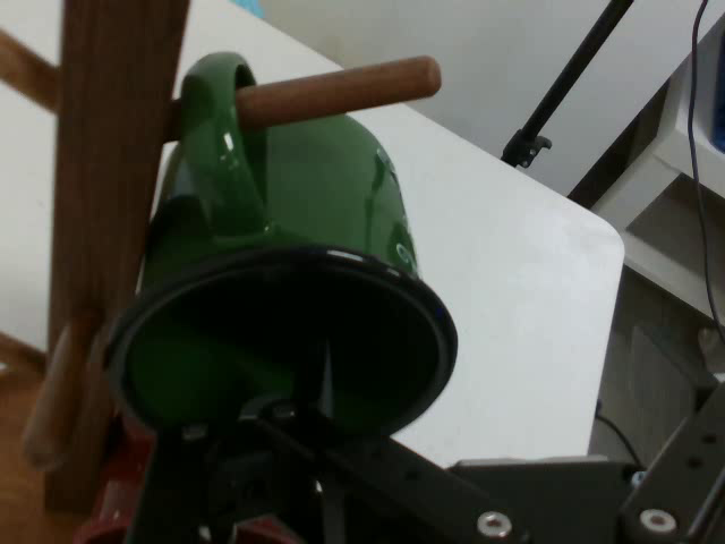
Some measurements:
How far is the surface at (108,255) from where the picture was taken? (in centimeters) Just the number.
18.7
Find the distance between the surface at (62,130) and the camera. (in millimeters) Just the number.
157
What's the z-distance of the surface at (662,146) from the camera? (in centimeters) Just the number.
99.7
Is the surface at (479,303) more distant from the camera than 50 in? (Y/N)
N
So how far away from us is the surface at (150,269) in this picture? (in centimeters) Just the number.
17.8
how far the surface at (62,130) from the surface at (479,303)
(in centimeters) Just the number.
39.2
